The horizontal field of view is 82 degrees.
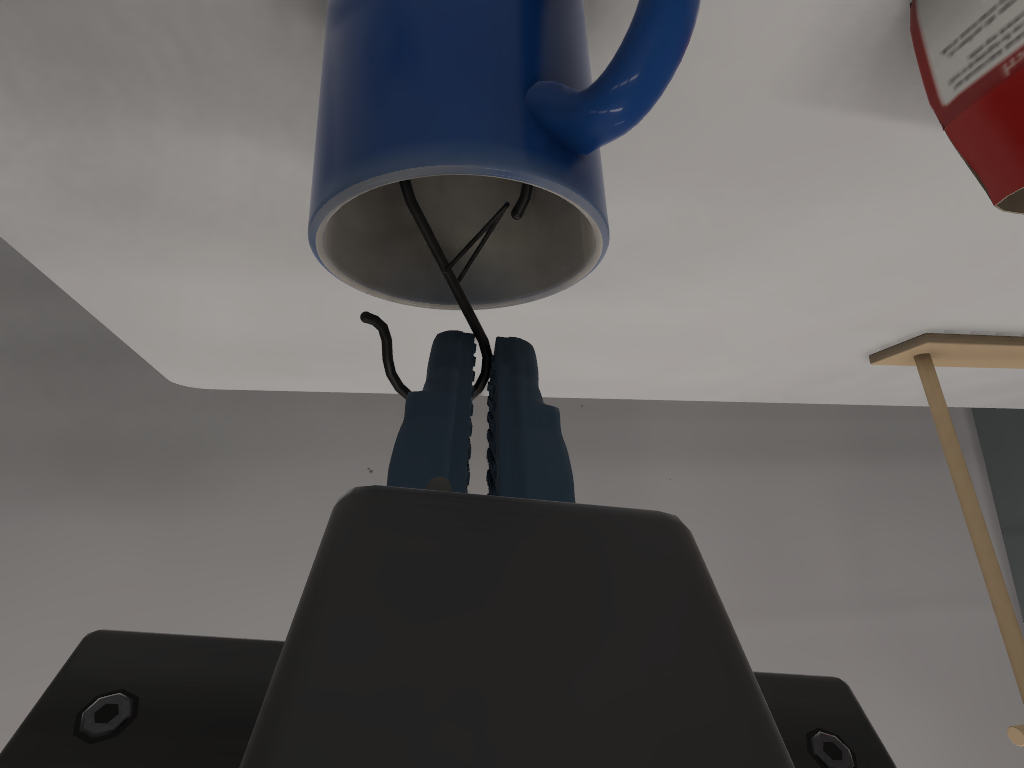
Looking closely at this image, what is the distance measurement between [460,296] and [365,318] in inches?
1.06

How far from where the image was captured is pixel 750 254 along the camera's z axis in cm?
37.5

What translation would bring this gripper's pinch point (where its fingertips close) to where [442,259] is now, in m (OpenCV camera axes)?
(-0.010, -0.026, -0.015)

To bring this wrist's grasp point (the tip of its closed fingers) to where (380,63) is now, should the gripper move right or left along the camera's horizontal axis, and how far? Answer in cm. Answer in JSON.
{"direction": "left", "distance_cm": 2.1}

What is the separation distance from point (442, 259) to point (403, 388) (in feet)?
0.13

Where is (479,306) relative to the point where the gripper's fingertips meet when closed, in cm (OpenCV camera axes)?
(-0.2, -1.9, 2.7)

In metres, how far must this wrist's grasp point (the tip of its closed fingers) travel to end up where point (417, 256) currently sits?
0.05

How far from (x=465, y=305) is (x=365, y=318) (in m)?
0.03

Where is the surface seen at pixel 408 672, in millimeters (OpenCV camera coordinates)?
(-6, 17, 35)

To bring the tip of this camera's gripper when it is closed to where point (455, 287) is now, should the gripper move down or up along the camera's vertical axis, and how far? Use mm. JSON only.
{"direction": "up", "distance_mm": 19}

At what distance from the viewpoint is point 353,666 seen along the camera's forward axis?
1.36 inches

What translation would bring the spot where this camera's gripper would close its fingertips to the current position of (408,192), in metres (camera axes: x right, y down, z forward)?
(-0.018, -0.042, -0.020)

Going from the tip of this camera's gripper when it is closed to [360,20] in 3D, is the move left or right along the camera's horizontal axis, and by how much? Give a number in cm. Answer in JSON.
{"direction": "left", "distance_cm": 2.8}

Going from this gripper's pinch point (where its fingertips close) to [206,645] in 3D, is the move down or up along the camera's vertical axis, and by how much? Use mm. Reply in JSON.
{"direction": "down", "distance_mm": 33}

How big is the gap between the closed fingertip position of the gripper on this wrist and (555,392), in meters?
0.55

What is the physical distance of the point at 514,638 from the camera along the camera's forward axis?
0.124ft

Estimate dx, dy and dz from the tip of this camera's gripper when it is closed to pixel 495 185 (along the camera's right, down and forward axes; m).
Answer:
(0.003, -0.063, 0.036)

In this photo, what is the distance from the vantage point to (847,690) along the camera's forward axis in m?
0.06

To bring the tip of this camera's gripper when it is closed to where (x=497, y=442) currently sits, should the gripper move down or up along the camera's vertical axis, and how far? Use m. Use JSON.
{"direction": "down", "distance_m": 0.019}

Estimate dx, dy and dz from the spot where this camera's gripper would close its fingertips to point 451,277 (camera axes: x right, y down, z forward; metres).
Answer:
(-0.007, -0.022, -0.013)
